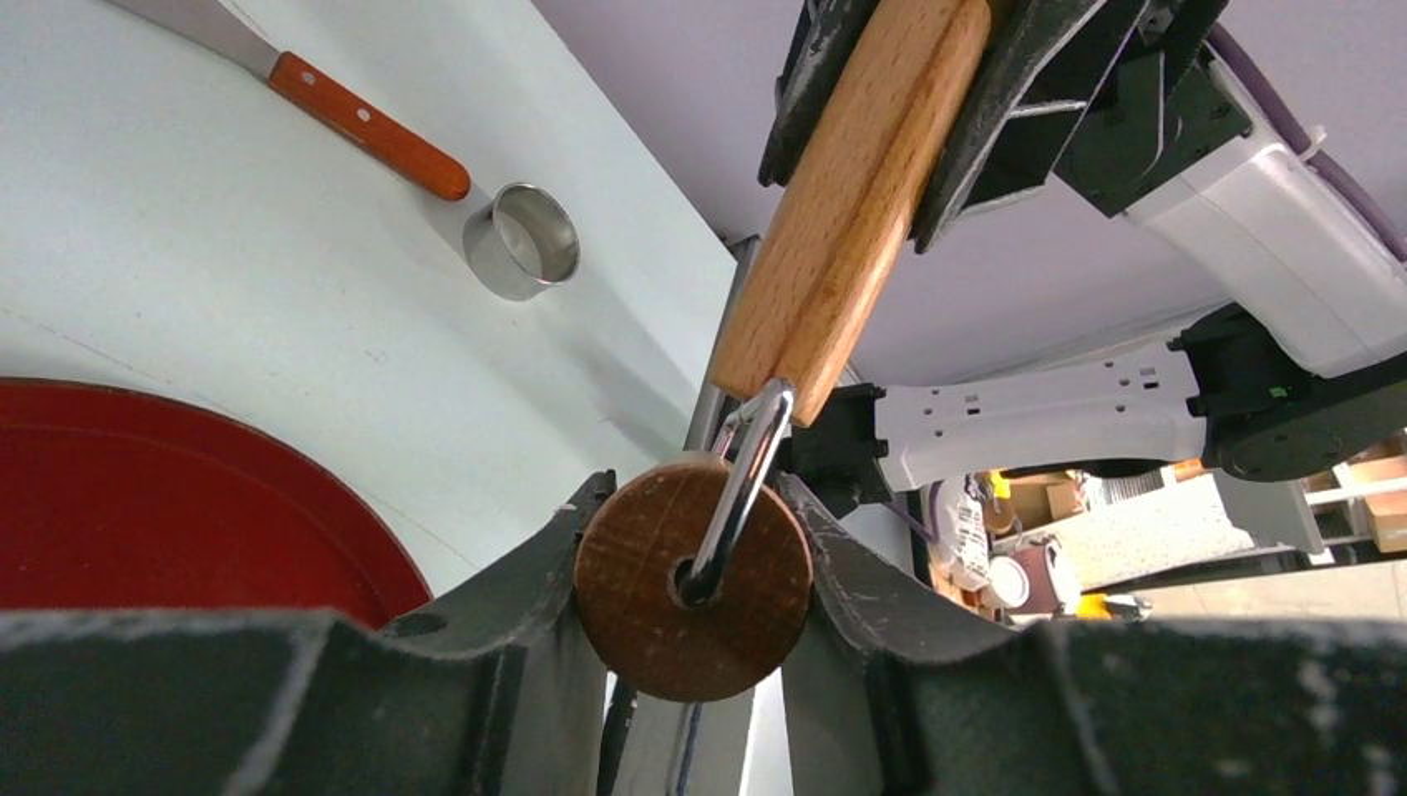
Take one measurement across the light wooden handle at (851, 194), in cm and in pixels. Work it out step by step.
Real span ~ 2.4 cm
Opposite edges: (796, 169), (912, 222)
Span in pixels = sqrt((912 - 796)**2 + (222 - 169)**2) = 128 px
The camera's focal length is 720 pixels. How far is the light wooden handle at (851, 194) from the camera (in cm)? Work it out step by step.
Distance = focal length * real span / span in pixels = 720 * 2.4 / 128 = 13.5 cm
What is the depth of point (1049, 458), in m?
0.455
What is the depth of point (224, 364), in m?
0.320
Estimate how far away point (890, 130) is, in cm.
13.2
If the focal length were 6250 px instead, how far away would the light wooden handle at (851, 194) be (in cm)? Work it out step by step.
Distance = focal length * real span / span in pixels = 6250 * 2.4 / 128 = 117.2 cm
